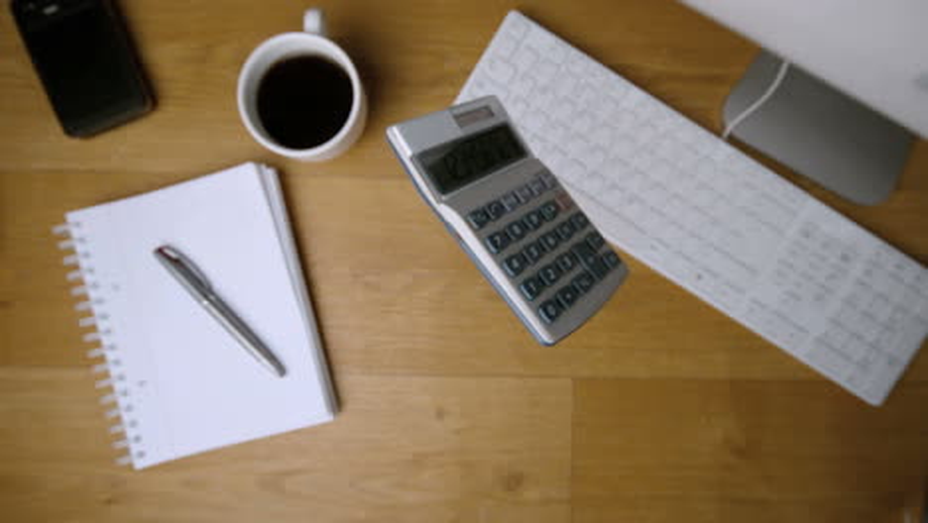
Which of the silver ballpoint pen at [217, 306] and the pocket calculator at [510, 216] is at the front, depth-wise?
the pocket calculator

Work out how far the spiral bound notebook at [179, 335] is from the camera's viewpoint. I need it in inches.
22.0 inches

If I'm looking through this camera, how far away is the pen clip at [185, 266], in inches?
21.7 inches

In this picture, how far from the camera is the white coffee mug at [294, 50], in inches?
20.6 inches

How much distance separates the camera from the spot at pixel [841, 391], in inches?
22.4 inches

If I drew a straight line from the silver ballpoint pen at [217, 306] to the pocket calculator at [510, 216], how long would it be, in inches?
9.0 inches

